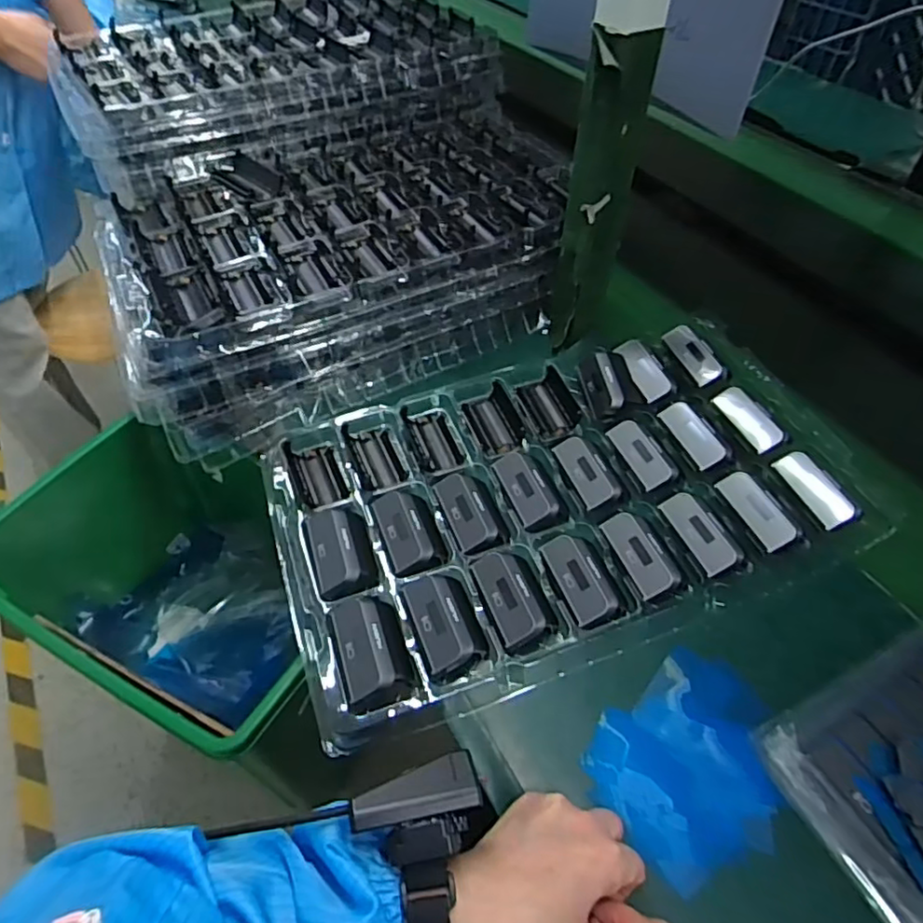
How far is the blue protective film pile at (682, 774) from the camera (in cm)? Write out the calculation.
Edges: (645, 689), (774, 848)
Actual size: about 14.1 cm
Size in pixels = sqrt((774 - 645)^2 + (848 - 689)^2) = 205 px
Focal length: about 610 px
Depth = focal length * actual size / size in pixels = 610 * 14.1 / 205 = 42.0 cm
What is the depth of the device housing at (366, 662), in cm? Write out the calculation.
Edges: (353, 598), (381, 708)
Actual size: about 8.3 cm
Size in pixels = sqrt((381 - 353)^2 + (708 - 598)^2) = 114 px
Depth = focal length * actual size / size in pixels = 610 * 8.3 / 114 = 44.4 cm
